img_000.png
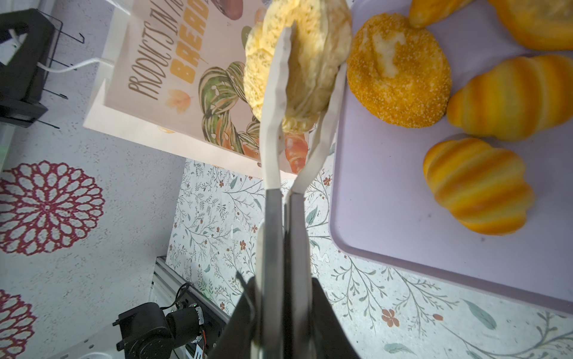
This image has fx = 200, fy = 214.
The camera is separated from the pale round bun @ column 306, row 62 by 4.1 inches.
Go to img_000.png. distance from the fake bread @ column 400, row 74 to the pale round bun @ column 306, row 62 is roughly 7.0 inches
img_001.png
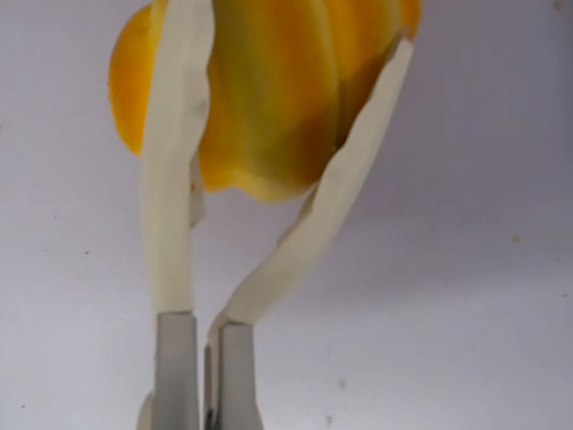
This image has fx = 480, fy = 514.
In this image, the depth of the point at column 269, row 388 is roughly 7.3 inches.
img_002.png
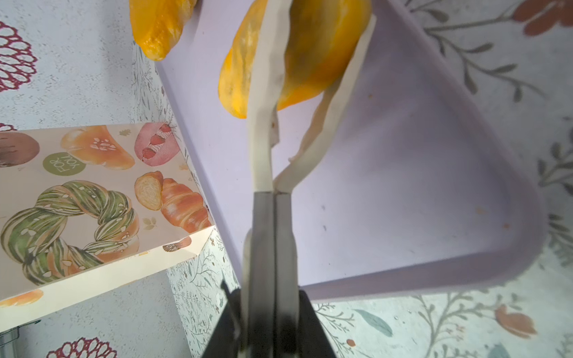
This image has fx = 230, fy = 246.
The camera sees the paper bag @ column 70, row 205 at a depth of 9.4 inches.
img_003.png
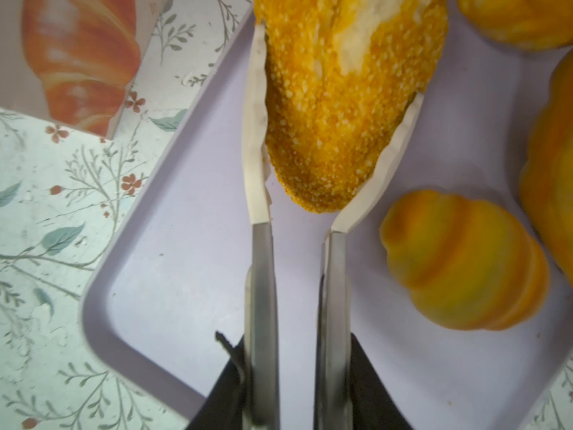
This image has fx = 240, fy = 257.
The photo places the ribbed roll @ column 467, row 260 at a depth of 4.3 inches.
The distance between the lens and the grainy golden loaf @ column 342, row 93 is 3.7 inches.
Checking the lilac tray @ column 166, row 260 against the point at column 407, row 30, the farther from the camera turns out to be the lilac tray @ column 166, row 260.
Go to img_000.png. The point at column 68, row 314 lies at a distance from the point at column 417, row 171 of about 33.2 inches.
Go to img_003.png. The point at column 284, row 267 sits 6.2 inches from the camera.
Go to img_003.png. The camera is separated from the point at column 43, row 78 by 4.5 inches.
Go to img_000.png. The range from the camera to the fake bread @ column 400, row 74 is 8.9 inches.
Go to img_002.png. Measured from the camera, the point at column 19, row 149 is 9.6 inches away.
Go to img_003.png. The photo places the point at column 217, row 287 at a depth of 6.3 inches.
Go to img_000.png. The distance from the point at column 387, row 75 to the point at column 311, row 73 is 6.9 inches.
